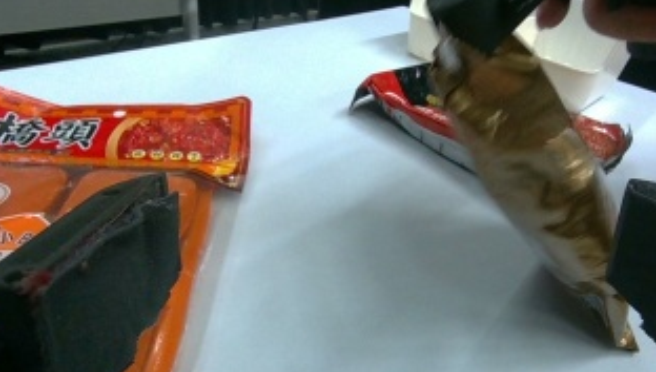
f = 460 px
Camera-to-pixel (59, 91) range, in centimetres? Use a full sentence. Answer: Measured from the camera, pixel (59, 91) is 37.3 cm away.
Can you tell how far pixel (198, 333) is from the camera, in centimetres? Use a full sentence. Answer: The camera sees pixel (198, 333) at a depth of 20.1 cm.
How far is pixel (612, 310) to pixel (59, 91), in centimetres? Use a full sentence. Answer: Measured point to point, pixel (612, 310) and pixel (59, 91) are 40.9 cm apart.
How distant is pixel (265, 230) from pixel (324, 259), in centimetres? Use a full sentence. Answer: A string stretched from pixel (324, 259) to pixel (265, 230) would measure 3.9 cm.
Roughly how far is pixel (198, 333) from pixel (108, 230) in the actual scene, in centimetres? Use a full sentence. Answer: The distance separating pixel (198, 333) and pixel (108, 230) is roughly 14.5 cm.
Camera-to-pixel (108, 230) range, in centimetres? Use a full sentence. Answer: Looking through the camera, pixel (108, 230) is about 7.0 cm away.
Give me the depth of pixel (287, 3). Measure in centimetres. Use a full sentence. Answer: The camera sees pixel (287, 3) at a depth of 271.7 cm.
